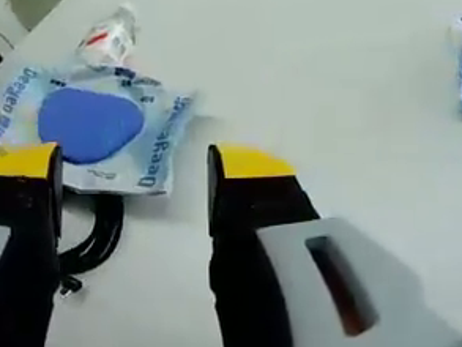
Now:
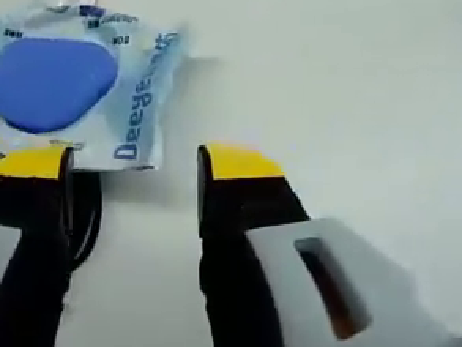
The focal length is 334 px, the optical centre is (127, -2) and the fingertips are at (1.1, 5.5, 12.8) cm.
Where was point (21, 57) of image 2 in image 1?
[64, 103]
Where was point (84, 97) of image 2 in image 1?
[115, 139]
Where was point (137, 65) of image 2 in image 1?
[159, 119]
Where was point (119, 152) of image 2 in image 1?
[141, 181]
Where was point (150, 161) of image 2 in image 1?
[164, 188]
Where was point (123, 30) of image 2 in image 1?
[150, 92]
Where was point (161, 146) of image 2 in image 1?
[172, 178]
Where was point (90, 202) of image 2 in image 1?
[112, 219]
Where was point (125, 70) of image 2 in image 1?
[149, 122]
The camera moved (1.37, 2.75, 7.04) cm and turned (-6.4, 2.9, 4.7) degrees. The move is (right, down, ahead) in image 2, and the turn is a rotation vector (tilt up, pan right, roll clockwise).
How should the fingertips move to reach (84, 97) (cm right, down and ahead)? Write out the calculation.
In image 1: (115, 139)
Lens distortion: too large to triangulate
Estimated depth ≈ 20.5 cm
Right of the camera ≈ -2.7 cm
Down from the camera ≈ 6.3 cm
From the fingertips = (right, down, depth) − fingertips = (-2.7, 6.3, 20.5) − (1.1, 5.5, 12.8) = (-3.8, 0.8, 7.7) cm
Would the fingertips close on that exact spot? no
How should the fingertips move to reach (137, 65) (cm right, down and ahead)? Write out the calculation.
In image 1: (159, 119)
Lens distortion: too large to triangulate
Estimated depth ≈ 20.6 cm
Right of the camera = (x − centre x) × depth ÷ focal length = (137 − 127) × 20.6 ÷ 334 = 0.6 cm
Down from the camera = (y − centre y) × depth ÷ focal length = (65 − (-2)) × 20.6 ÷ 334 = 4.1 cm
From the fingertips = (right, down, depth) − fingertips = (0.6, 4.1, 20.6) − (1.1, 5.5, 12.8) = (-0.5, -1.4, 7.8) cm
Would the fingertips close on that exact spot? no
